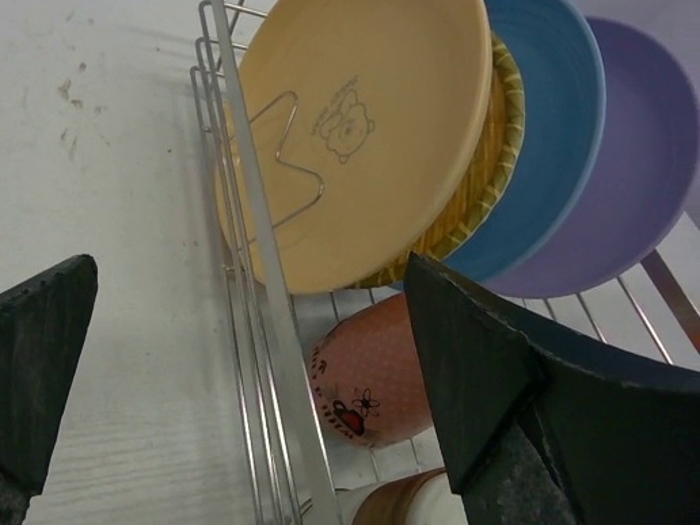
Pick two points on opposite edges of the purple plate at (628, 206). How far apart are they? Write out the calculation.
True size: about 15.9 cm
Opposite edges: (565, 295), (662, 46)
Size in pixels = sqrt((662 - 565)^2 + (295 - 46)^2) = 267 px
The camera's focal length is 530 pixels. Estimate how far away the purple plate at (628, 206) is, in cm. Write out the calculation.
Distance = focal length * true size / size in pixels = 530 * 15.9 / 267 = 31.6 cm
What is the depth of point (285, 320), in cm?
20.1
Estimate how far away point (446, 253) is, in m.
0.26
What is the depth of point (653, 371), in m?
0.07
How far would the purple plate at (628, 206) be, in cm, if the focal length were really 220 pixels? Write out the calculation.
Distance = focal length * true size / size in pixels = 220 * 15.9 / 267 = 13.1 cm
